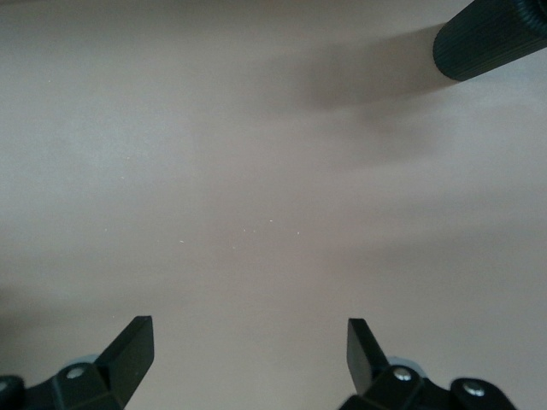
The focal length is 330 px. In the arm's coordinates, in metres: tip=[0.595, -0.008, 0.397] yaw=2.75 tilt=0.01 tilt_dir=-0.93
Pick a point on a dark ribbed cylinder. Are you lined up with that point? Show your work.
Dark ribbed cylinder: at (492, 33)
Where the gripper would land: (269, 216)
Error right in the picture ≈ 0.265 m
Error up in the picture ≈ 0.233 m
Picture right, in the arm's axes = (cos(yaw), sin(yaw)) = (cos(2.75), sin(2.75)) = (-0.924, 0.382)
Picture up, in the arm's axes = (-sin(yaw), cos(yaw)) = (-0.382, -0.924)
Move = error right × picture right + error up × picture up = 0.265 × (-0.924, 0.382) + 0.233 × (-0.382, -0.924) = (-0.334, -0.114) m
Target = tip + move = (0.595, -0.008) + (-0.334, -0.114) = (0.261, -0.122) m
Distance to move = √((-0.334)² + (-0.114)²) = 0.353 m
Lined up (within 0.02 m)? 0.353 ≥ 0.02, so no
